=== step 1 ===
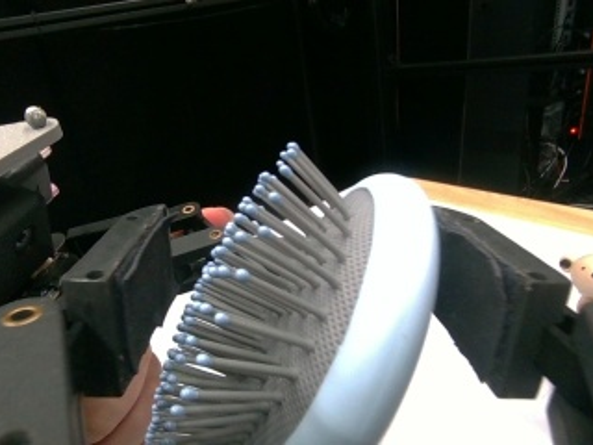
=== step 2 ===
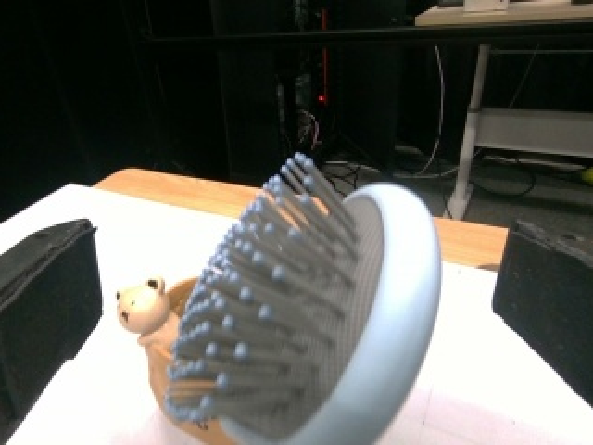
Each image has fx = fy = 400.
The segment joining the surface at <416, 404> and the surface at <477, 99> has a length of 55.7 inches.
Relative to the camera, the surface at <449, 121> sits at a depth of 63.8 inches.
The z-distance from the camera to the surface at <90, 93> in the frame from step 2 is 51.4 inches.
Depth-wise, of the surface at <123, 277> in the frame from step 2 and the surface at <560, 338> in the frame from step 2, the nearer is the surface at <560, 338> in the frame from step 2.
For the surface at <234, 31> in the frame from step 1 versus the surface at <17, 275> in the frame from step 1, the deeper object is the surface at <234, 31> in the frame from step 1.
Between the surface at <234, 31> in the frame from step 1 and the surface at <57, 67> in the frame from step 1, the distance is 19.7 inches.
